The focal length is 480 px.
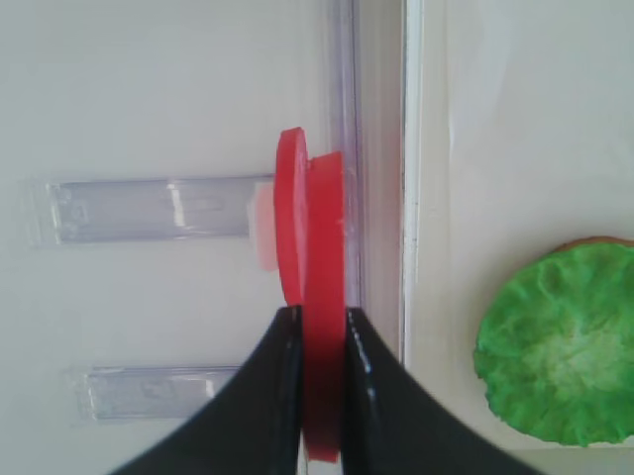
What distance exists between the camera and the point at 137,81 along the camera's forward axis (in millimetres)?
250

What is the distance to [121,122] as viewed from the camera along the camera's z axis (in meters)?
0.255

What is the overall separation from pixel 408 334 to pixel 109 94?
0.681ft

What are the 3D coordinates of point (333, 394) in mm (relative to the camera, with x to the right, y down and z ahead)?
(3, 35, 97)

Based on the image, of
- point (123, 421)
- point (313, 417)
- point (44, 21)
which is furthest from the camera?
point (123, 421)

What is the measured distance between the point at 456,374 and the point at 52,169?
25.3 centimetres

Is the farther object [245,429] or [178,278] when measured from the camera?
[178,278]

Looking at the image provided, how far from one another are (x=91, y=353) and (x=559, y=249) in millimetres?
270

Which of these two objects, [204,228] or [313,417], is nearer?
[313,417]

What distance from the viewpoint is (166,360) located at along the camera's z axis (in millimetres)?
291

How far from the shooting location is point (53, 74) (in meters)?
0.251

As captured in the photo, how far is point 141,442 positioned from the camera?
0.307 m

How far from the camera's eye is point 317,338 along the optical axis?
9.7 centimetres

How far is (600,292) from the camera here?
243mm

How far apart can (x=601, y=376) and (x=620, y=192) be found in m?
0.097

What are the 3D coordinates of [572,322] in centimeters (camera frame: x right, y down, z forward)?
(12.9, 5.4, 24.9)

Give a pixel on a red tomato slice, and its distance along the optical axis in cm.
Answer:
(323, 396), 9.6 cm

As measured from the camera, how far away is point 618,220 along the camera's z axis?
0.254 metres
